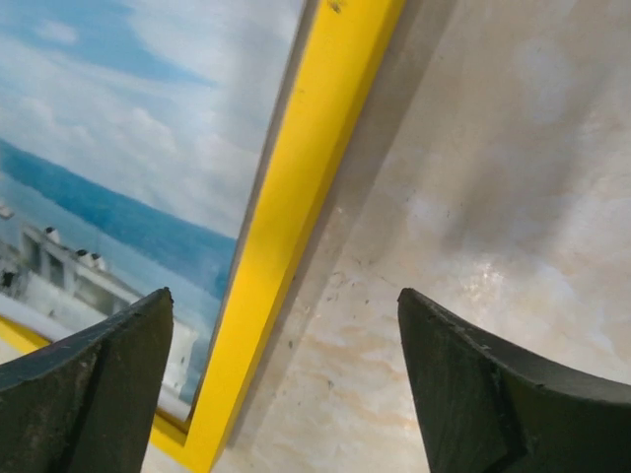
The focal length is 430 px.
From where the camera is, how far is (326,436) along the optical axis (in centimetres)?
24.2

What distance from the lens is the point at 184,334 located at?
24.5 cm

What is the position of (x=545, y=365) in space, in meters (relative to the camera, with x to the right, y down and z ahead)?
(0.045, 0.025, 0.085)

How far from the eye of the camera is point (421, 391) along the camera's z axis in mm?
124

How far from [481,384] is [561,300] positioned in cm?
9.4

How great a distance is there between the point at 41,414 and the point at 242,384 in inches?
5.99

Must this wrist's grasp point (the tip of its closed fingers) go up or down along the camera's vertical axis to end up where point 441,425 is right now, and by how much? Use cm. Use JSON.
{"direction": "down", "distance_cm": 2.6}

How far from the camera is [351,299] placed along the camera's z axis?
19.5cm

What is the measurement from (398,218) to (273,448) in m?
0.181

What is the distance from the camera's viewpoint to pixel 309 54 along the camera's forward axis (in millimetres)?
132

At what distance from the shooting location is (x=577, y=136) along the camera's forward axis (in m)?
0.137

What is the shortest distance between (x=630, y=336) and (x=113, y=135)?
0.232 m

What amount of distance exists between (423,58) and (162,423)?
0.258 meters

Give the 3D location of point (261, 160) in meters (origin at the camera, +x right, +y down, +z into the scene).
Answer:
(-0.022, -0.031, 0.174)

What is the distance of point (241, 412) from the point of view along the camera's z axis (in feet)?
0.861

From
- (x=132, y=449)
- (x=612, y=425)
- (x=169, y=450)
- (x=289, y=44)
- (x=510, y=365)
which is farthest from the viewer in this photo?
(x=169, y=450)

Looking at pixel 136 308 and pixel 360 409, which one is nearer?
pixel 136 308

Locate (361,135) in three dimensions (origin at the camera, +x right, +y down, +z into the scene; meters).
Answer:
(0.017, -0.038, 0.162)

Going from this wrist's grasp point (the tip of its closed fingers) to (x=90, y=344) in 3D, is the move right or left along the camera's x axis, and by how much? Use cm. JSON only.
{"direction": "left", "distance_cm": 3.9}

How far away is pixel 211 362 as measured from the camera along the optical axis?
8.31 inches

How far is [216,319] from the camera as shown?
228mm

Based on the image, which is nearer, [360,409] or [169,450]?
[360,409]

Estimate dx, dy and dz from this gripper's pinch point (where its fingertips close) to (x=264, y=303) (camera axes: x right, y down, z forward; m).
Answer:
(-0.012, 0.007, 0.034)

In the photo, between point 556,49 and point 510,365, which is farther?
point 556,49

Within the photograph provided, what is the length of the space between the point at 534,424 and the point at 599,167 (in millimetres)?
103

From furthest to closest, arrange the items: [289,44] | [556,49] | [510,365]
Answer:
[289,44]
[556,49]
[510,365]

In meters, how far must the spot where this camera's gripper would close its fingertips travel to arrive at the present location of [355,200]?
0.051
